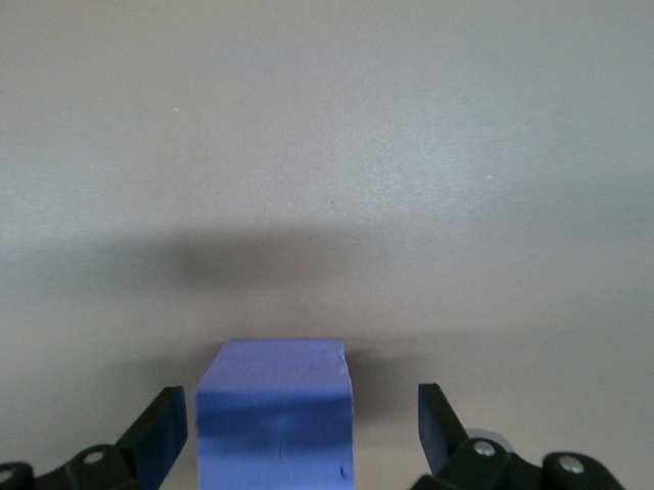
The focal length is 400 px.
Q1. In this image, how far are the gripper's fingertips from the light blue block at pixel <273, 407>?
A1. about 2.2 cm

